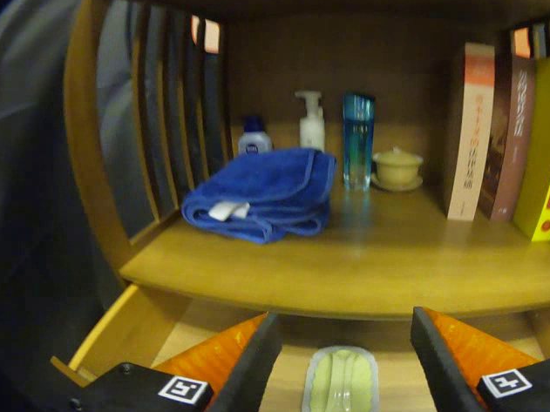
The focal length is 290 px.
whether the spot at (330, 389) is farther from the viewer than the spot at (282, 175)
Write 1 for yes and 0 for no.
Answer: 0
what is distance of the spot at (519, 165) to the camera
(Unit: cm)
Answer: 28.4
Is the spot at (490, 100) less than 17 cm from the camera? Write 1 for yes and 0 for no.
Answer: 0
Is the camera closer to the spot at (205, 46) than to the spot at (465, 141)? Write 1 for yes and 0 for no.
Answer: 0
